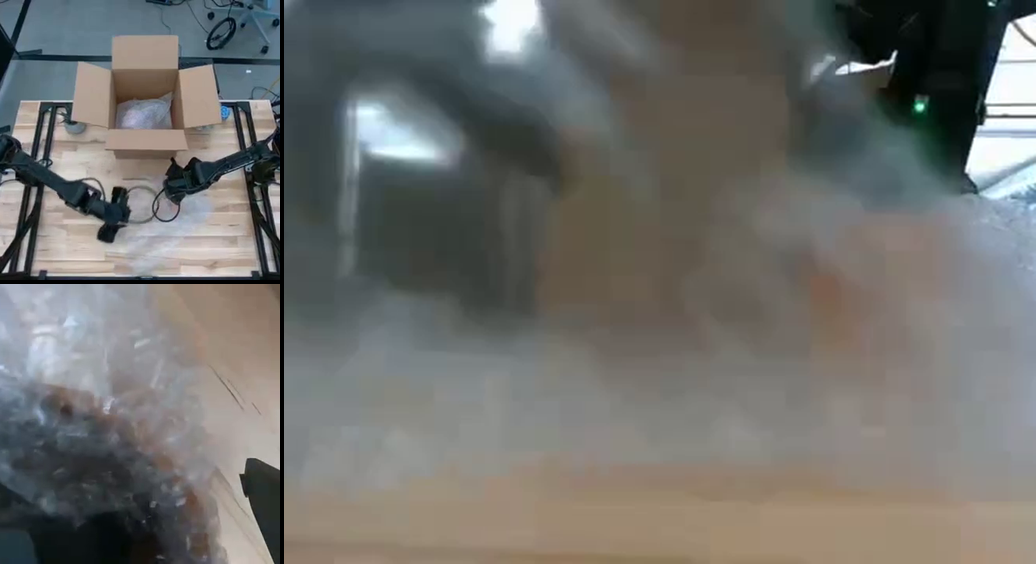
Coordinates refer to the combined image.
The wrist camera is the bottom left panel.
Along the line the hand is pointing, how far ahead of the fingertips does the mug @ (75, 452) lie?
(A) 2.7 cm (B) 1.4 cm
B
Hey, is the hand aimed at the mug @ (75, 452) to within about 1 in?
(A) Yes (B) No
B
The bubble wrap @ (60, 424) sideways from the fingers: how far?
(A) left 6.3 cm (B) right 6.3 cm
A
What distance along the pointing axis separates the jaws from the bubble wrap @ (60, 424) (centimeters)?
1.7 cm.
